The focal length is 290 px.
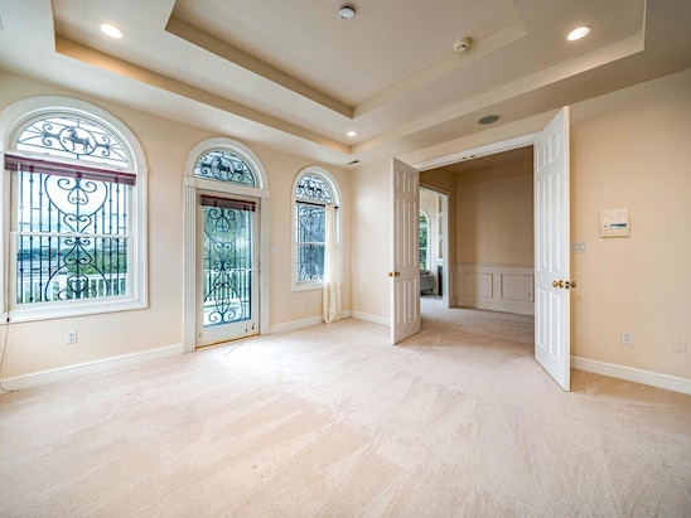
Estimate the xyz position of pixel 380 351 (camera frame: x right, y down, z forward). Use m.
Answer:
(0.40, 1.11, 3.47)

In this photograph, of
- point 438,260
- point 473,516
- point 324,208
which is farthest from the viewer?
point 438,260

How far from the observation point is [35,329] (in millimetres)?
2425

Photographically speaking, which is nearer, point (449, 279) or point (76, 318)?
point (76, 318)

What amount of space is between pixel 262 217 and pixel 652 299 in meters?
4.27

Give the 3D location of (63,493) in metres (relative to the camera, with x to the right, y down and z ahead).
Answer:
(-1.42, 1.18, 1.36)

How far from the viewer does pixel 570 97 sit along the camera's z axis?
2.92 m

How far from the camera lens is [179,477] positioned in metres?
1.49

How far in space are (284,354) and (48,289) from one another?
2.36 m

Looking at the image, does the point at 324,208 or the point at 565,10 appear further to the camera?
the point at 324,208

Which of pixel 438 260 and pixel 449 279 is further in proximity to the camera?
pixel 438 260

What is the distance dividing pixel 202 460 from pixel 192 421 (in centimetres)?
44

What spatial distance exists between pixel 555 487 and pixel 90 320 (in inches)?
150

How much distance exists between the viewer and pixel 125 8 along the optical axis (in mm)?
1927

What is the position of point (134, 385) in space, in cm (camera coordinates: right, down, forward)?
(-191, 114, 248)

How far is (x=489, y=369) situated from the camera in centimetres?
295

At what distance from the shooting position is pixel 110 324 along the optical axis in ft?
9.21

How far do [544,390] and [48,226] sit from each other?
15.4 ft

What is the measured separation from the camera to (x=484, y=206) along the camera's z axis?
633cm

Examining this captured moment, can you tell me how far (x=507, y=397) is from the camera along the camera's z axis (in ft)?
7.85

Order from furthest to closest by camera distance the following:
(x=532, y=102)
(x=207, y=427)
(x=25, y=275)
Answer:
(x=532, y=102) > (x=25, y=275) > (x=207, y=427)

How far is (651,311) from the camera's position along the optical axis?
2.71 meters

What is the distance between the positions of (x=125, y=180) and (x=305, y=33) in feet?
7.61
